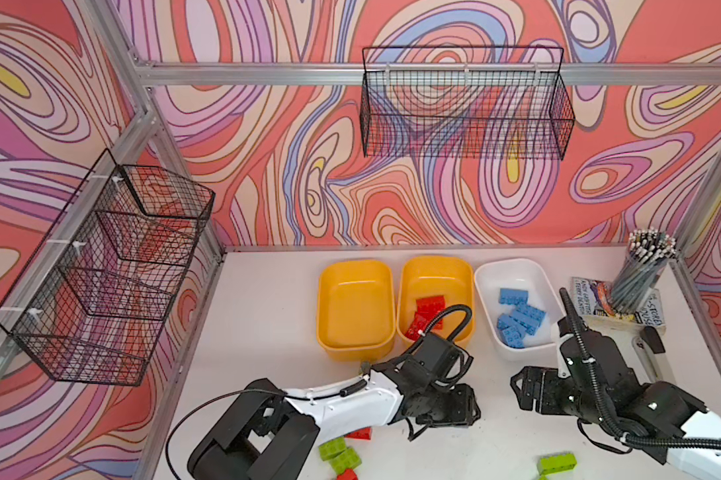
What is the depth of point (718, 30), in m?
0.901
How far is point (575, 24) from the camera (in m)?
0.898
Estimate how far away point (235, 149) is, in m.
1.071
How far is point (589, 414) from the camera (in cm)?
63.7
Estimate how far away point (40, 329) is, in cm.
66.4
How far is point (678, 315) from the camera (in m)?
1.117
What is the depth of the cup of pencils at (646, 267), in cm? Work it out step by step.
Edges: (636, 306), (657, 228)
True span ≈ 17.3 cm
Span in pixels = √((657 - 636)² + (306 - 228)²) = 81 px
Focal length ≈ 480 px
Distance from the camera = focal length · true span / span in pixels = 480 · 17.3 / 81 = 102.5 cm
